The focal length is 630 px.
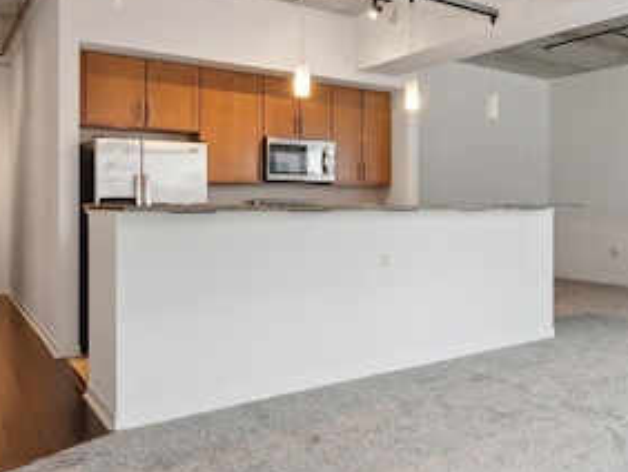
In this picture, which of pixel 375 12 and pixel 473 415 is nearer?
pixel 473 415

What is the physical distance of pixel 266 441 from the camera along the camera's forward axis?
128 inches

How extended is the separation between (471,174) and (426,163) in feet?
2.67

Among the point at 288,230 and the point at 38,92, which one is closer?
the point at 288,230

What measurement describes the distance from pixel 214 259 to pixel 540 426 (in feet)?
6.77

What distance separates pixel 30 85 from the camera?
7016mm

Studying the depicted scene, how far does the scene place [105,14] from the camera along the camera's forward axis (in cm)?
547

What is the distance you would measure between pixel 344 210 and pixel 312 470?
1832 mm

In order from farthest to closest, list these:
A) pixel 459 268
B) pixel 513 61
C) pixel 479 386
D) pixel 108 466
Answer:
pixel 513 61
pixel 459 268
pixel 479 386
pixel 108 466

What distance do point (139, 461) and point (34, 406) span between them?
1299 millimetres

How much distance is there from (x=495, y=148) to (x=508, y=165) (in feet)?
1.23

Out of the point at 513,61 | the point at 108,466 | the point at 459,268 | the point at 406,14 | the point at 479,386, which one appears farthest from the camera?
the point at 513,61

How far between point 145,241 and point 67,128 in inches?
89.4

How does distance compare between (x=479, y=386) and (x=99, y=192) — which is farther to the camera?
(x=99, y=192)

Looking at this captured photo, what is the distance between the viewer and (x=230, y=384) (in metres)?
3.92

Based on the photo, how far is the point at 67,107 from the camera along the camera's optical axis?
548 cm

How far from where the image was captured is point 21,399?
429 cm

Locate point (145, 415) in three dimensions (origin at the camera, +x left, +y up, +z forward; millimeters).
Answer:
(851, -955, 3665)

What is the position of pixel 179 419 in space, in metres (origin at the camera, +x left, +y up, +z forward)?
(0.69, -1.00, 3.69)

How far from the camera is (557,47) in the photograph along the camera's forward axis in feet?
24.8

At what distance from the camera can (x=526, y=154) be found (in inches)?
364

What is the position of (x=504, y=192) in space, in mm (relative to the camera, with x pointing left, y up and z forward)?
(-2886, 658, 9051)

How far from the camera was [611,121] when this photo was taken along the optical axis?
27.7ft
